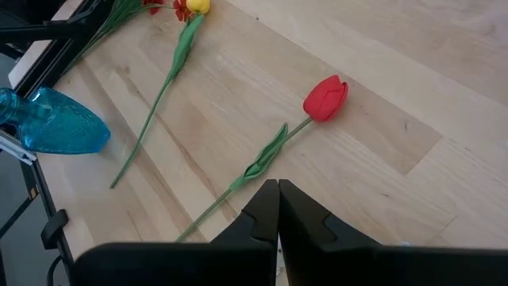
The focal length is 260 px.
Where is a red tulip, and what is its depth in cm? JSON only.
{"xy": [325, 100], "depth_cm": 24.0}
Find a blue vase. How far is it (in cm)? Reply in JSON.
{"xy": [60, 128], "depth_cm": 33.6}
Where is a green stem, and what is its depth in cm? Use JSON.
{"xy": [221, 199], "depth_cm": 28.9}
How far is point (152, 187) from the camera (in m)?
0.337
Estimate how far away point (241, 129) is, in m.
0.305
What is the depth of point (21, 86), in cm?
52.0
